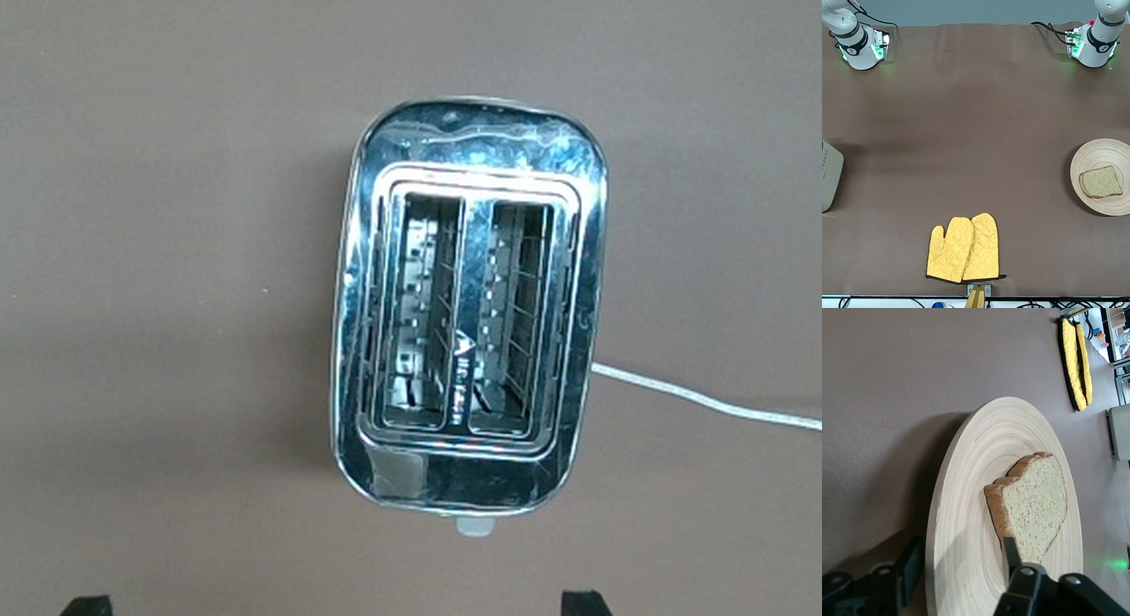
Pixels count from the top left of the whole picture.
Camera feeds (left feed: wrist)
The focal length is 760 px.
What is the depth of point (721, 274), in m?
0.620
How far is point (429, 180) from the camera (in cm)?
43.1
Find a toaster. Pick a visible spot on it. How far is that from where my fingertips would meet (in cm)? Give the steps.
Where the fingertips would meet: at (339, 606), depth ≈ 16.4 cm
Toaster: at (475, 329), depth ≈ 44.7 cm
Ahead = object depth - fingertip depth = 44.7 - 16.4 = 28.3 cm
Right of the fingertips ≈ 6.1 cm
Down from the fingertips ≈ -6.1 cm
Straight-line distance = sqrt(ahead^2 + right^2 + down^2) = sqrt(28.3^2 + 6.1^2 + (-6.1)^2) = 29.6 cm
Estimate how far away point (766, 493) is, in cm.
64.6
